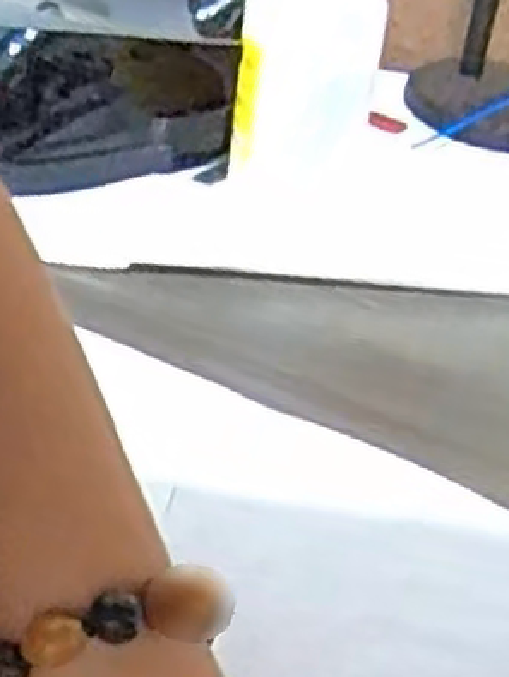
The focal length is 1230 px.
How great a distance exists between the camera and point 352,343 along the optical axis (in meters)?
0.628

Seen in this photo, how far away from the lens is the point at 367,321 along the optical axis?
25.56 inches

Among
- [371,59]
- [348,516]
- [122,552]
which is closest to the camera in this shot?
[122,552]

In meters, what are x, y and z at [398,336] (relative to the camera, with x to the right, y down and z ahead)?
(0.073, 0.000, 0.644)

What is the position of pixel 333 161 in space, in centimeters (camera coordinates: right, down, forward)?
(4.5, -10.1, 73.3)

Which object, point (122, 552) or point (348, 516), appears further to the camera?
point (348, 516)

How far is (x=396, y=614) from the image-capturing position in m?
0.456

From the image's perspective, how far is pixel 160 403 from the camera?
21.90 inches

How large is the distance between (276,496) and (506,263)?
0.867 feet

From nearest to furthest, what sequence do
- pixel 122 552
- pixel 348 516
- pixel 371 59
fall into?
1. pixel 122 552
2. pixel 348 516
3. pixel 371 59

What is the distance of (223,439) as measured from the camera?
537 mm

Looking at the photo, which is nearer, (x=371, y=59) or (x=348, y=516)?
(x=348, y=516)

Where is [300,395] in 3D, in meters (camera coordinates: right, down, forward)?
(0.021, 0.027, 0.575)

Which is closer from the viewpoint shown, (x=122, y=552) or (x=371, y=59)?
(x=122, y=552)

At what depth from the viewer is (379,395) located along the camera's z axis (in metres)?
0.584

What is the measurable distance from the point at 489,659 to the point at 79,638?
200 mm

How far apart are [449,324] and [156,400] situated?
0.595 feet

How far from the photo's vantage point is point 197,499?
19.78 inches

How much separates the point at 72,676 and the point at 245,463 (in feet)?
0.710

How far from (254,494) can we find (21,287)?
0.715ft

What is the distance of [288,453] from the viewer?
53.4 cm

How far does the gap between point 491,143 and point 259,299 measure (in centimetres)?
25.1

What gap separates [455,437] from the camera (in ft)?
1.849
